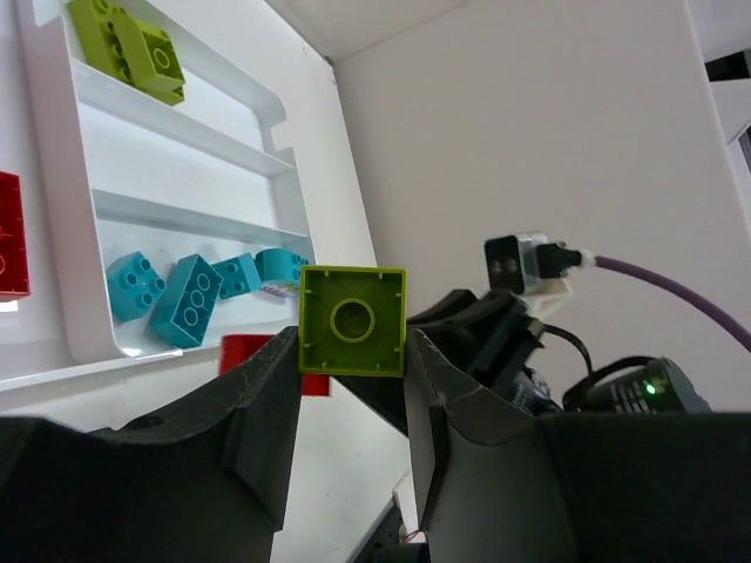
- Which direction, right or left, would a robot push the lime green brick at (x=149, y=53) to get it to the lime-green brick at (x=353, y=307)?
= right
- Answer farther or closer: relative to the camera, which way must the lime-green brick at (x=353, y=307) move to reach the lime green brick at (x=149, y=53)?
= farther
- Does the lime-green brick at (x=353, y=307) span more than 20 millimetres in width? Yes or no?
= Yes.
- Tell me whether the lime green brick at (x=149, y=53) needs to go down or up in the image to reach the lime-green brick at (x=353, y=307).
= down
